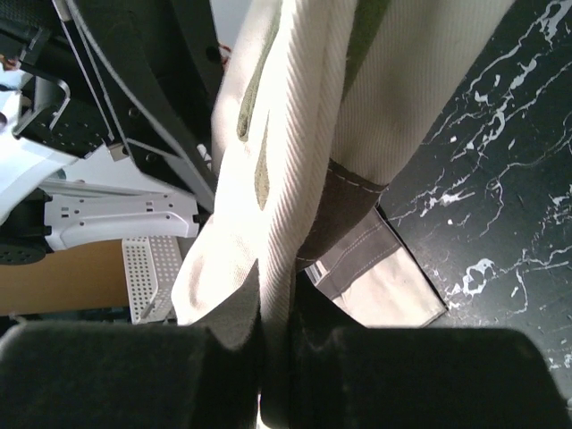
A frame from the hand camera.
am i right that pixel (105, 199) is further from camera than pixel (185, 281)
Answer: Yes
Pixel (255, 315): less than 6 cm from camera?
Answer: No
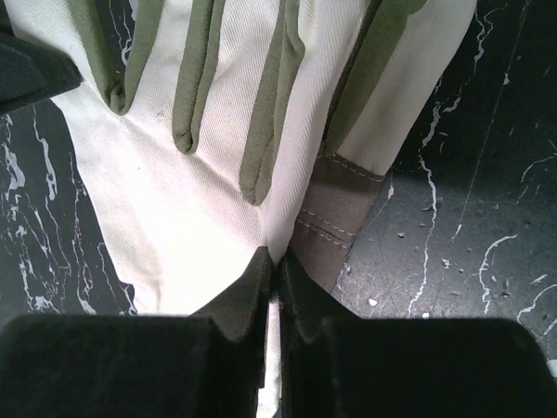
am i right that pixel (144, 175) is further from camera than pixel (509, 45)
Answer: Yes
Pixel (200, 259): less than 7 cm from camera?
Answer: No
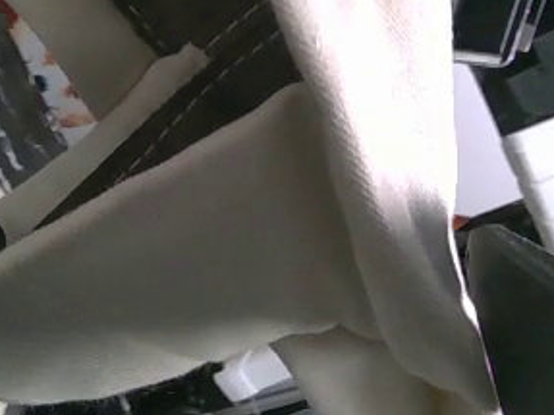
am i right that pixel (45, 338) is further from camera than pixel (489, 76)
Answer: No
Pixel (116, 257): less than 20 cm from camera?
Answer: Yes
